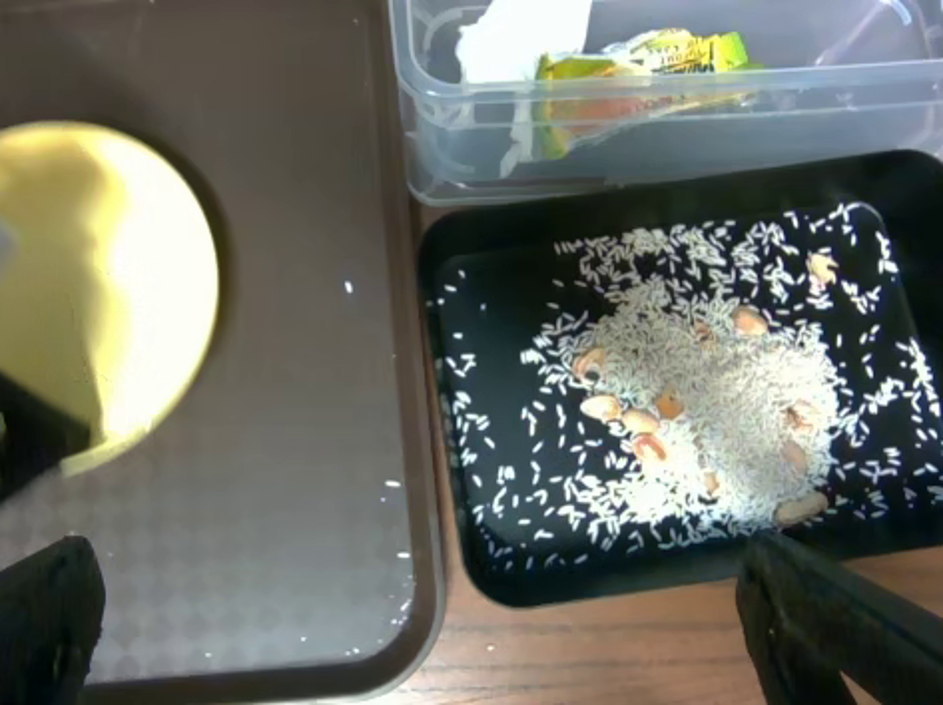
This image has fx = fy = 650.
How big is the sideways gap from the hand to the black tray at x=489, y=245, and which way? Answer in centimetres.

With respect to the gripper tips, the lateral displacement of the black tray at x=489, y=245 is 4.2 centimetres to the right.

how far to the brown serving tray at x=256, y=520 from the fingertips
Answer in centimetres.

The brown serving tray at x=256, y=520 is located 24.8 centimetres from the end effector's fingertips.

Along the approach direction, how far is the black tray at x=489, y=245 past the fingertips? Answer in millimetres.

Measured along the approach axis, the fingertips are short of the black tray at x=489, y=245 by 268 millimetres.

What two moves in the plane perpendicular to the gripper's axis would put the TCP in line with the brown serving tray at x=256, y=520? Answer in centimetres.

Aligning the claw with the brown serving tray at x=256, y=520 in gripper coordinates takes 7.7 centimetres to the left and 14.0 centimetres down.

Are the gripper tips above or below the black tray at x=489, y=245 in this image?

In the image, the gripper tips are below the black tray at x=489, y=245.

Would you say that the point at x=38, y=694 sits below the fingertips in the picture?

Yes.

